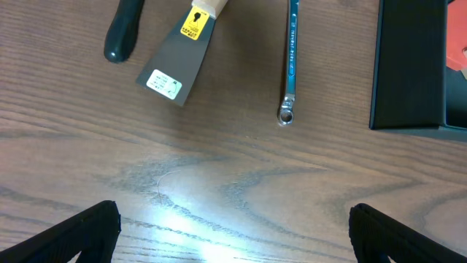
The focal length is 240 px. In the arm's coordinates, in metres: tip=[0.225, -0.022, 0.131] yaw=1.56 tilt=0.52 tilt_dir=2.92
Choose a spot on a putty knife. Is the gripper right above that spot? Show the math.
Putty knife: at (169, 73)
Where the gripper would land: (216, 173)
Error right in the image ≈ -0.047 m
Error up in the image ≈ 0.096 m
Image right, in the arm's axes = (cos(yaw), sin(yaw)) = (cos(1.56), sin(1.56)) = (0.011, 1.000)
Image up, in the arm's axes = (-sin(yaw), cos(yaw)) = (-1.000, 0.011)
Move = error right * image right + error up * image up = -0.047 * (0.011, 1.000) + 0.096 * (-1.000, 0.011) = (-0.097, -0.046) m
Goal = tip + move = (0.225, -0.022) + (-0.097, -0.046) = (0.128, -0.068) m
Distance to move = sqrt((-0.097)^2 + (-0.046)^2) = 0.107 m
Lined up (within 0.02 m)? 0.107 >= 0.02, so no
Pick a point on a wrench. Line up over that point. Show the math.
Wrench: at (286, 109)
Where the gripper would land: (216, 173)
Error right in the image ≈ 0.068 m
Error up in the image ≈ 0.065 m
Image right, in the arm's axes = (cos(yaw), sin(yaw)) = (cos(1.56), sin(1.56)) = (0.011, 1.000)
Image up, in the arm's axes = (-sin(yaw), cos(yaw)) = (-1.000, 0.011)
Move = error right * image right + error up * image up = 0.068 * (0.011, 1.000) + 0.065 * (-1.000, 0.011) = (-0.064, 0.069) m
Goal = tip + move = (0.225, -0.022) + (-0.064, 0.069) = (0.161, 0.047) m
Distance to move = sqrt((-0.064)^2 + 0.069^2) = 0.094 m
Already lined up (within 0.02 m)? 0.094 >= 0.02, so no
